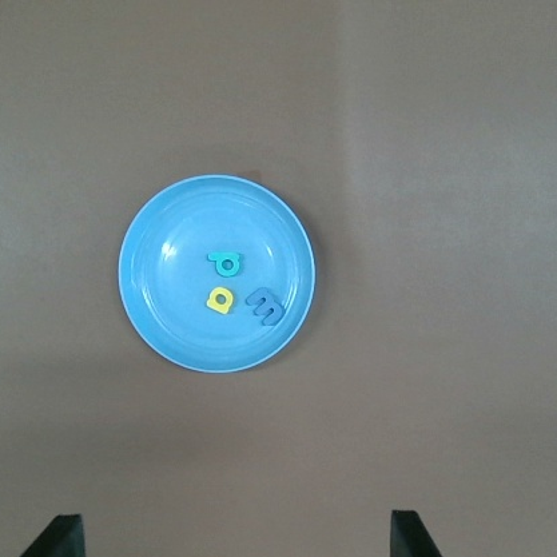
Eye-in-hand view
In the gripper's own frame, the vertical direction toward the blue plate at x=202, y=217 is up.
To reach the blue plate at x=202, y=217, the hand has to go left.
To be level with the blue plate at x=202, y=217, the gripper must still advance 378mm.
